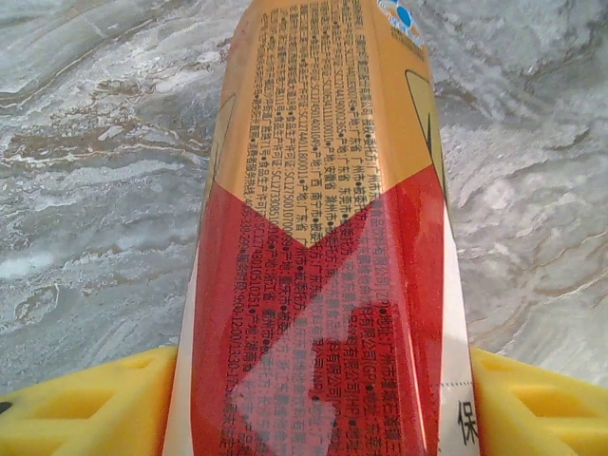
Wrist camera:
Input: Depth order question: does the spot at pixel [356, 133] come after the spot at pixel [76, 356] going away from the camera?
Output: no
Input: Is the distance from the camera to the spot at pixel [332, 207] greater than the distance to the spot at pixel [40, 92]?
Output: no
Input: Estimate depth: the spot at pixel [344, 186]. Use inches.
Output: 3.0 inches from the camera.
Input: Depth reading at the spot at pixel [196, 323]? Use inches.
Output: I'd estimate 3.0 inches.
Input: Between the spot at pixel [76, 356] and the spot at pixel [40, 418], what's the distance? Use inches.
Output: roughly 5.4 inches
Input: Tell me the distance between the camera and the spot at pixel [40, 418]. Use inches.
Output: Maybe 2.4 inches.
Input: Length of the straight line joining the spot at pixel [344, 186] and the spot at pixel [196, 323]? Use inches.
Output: Approximately 1.6 inches.
